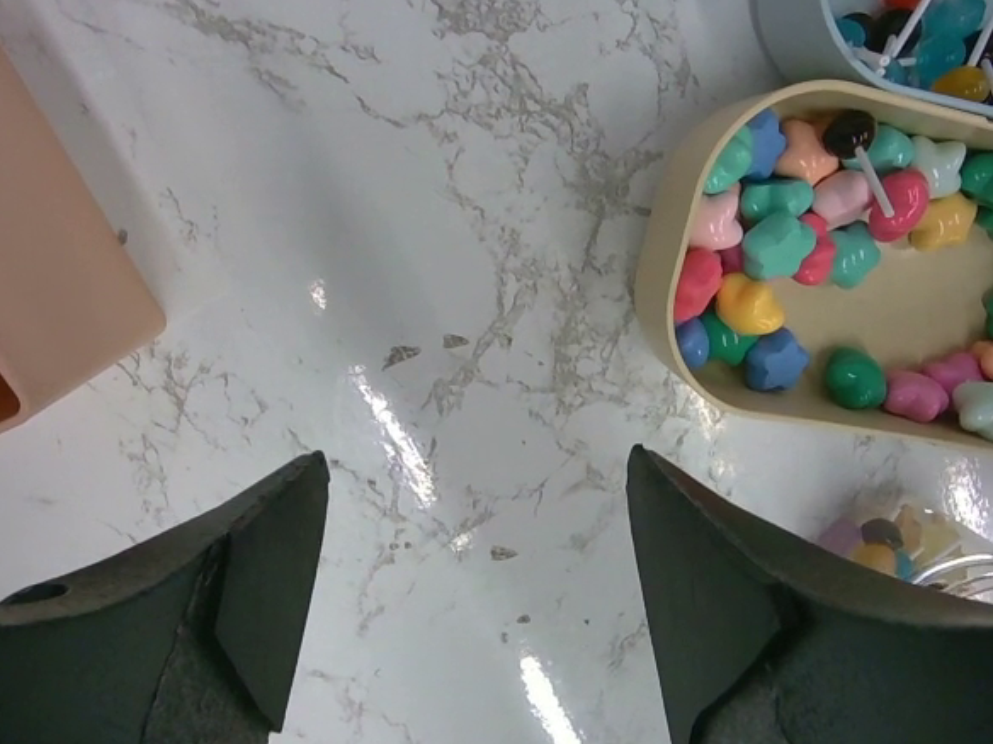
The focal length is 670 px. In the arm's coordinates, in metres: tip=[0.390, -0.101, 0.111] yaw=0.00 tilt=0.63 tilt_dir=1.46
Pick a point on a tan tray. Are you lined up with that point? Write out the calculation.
Tan tray: pixel (917, 311)
Going straight down, the gripper lands at: (457, 366)
Error right in the picture ≈ 0.174 m
Error up in the picture ≈ 0.017 m
Picture right, in the arm's axes = (cos(yaw), sin(yaw)) = (cos(0.00), sin(0.00)) = (1.000, 0.000)
Picture up, in the arm's axes = (-sin(yaw), cos(yaw)) = (0.000, 1.000)
Move = error right × picture right + error up × picture up = 0.174 × (1.000, 0.000) + 0.017 × (0.000, 1.000) = (0.174, 0.017) m
Goal = tip + move = (0.390, -0.101) + (0.174, 0.017) = (0.564, -0.084) m
Length of the move = √(0.174² + 0.017²) = 0.175 m
Lined up (within 0.02 m)? 0.175 ≥ 0.02, so no
